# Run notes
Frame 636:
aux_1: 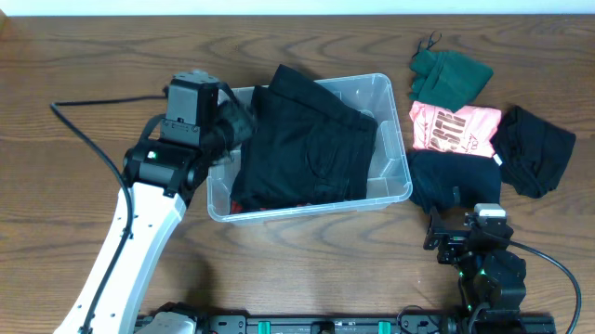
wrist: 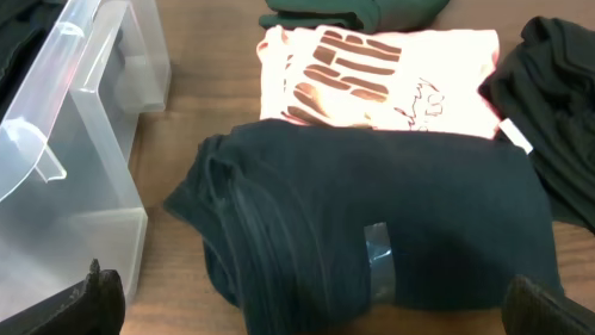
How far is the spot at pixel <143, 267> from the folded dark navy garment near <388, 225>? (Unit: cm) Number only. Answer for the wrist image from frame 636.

14.6

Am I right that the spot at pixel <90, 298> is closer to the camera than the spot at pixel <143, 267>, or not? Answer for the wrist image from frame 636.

yes

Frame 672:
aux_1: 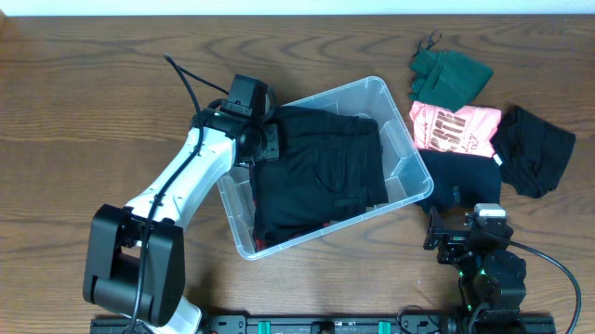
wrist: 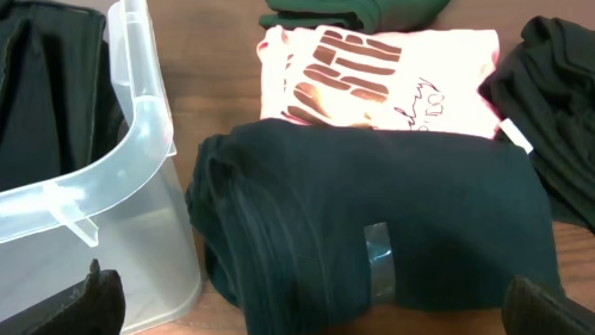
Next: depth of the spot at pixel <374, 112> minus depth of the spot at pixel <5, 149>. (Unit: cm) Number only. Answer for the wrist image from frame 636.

12.4

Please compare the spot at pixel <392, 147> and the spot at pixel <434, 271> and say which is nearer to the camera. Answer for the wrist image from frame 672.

spot at pixel <434, 271>

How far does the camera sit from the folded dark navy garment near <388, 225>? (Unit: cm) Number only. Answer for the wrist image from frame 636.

20.0

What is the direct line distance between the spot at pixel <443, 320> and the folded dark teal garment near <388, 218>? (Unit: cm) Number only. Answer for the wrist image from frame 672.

6.4

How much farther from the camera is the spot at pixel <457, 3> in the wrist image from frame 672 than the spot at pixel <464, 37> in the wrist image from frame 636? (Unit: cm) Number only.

10.9

